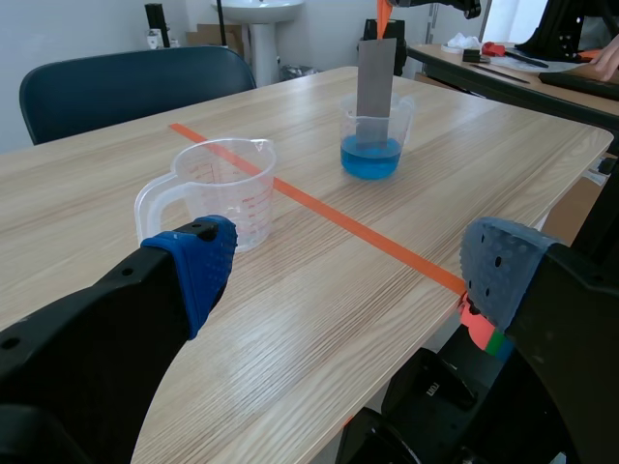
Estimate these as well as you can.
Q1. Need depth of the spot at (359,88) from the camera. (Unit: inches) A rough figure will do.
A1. 17in.

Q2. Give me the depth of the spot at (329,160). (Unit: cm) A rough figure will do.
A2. 54cm.

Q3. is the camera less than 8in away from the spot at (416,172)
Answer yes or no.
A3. No.

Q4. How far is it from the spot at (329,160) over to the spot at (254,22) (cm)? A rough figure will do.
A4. 217cm.

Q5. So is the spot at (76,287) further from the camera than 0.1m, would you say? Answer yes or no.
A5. Yes.

